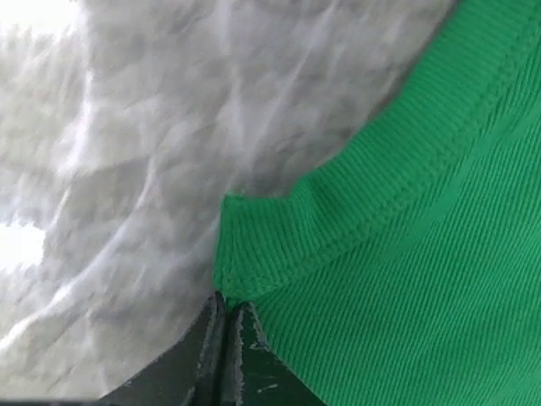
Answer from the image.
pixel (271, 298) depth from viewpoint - 0.153 m
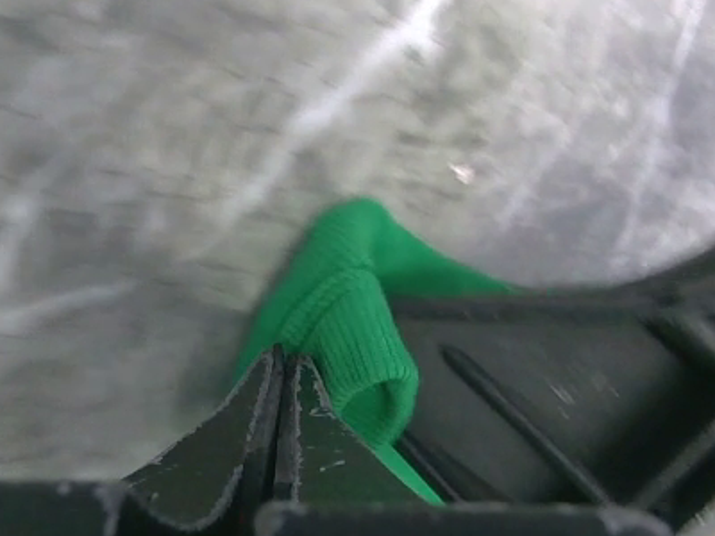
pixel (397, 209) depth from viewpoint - 0.178 m
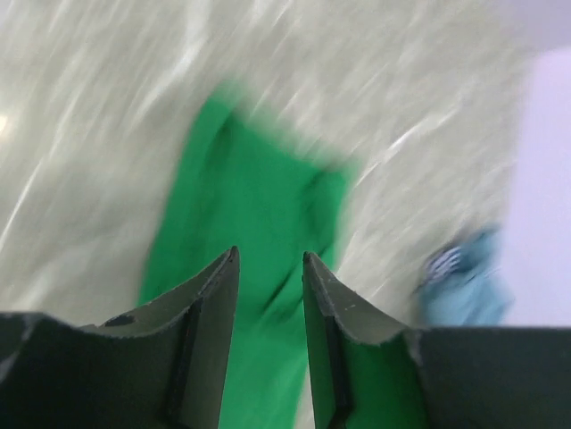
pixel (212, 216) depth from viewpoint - 0.282 m
